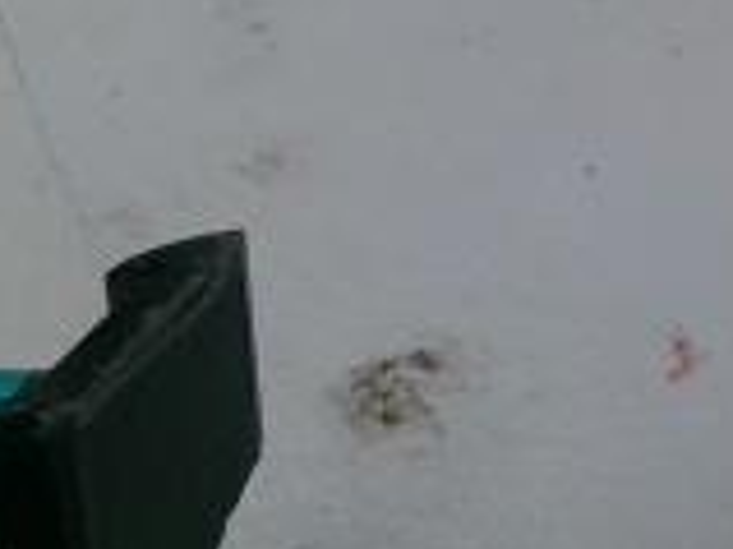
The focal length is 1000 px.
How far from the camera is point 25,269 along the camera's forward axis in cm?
23.6

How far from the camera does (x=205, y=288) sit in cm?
9.2

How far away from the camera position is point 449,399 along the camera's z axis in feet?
0.630

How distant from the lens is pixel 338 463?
18.6 cm

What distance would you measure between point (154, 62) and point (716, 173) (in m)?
0.156

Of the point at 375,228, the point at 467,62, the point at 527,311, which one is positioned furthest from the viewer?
the point at 467,62

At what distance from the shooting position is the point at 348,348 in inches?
8.04

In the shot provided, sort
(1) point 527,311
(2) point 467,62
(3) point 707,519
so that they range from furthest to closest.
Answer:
(2) point 467,62 → (1) point 527,311 → (3) point 707,519

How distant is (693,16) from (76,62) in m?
0.172

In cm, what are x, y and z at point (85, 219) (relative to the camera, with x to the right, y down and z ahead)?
(-6.4, -1.3, 24.4)

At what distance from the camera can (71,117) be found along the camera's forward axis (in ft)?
0.894

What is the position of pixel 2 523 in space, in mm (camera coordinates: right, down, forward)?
(-24, 17, 72)

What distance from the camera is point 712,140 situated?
0.229m

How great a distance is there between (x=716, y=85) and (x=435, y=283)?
9.4cm

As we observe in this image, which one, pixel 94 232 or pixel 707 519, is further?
pixel 94 232

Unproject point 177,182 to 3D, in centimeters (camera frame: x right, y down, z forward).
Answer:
(-4.4, -2.2, 24.9)

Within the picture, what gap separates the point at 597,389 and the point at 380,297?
5.1 cm

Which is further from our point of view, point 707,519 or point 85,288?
point 85,288

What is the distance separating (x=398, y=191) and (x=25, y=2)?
15.0cm

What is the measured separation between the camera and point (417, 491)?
179mm

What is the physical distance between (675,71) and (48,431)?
215 mm

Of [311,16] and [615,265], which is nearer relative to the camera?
[615,265]

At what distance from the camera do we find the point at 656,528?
0.545 feet
